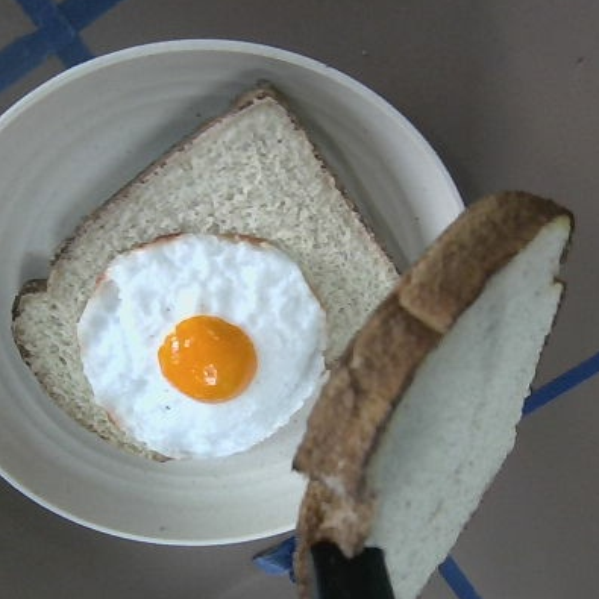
Query: Please work out how wide the fried egg located at (203, 326) is.
Result: 8.9 cm.
Query: What depth does the camera see the plate located at (99, 122) at?
Result: 22.8 cm.
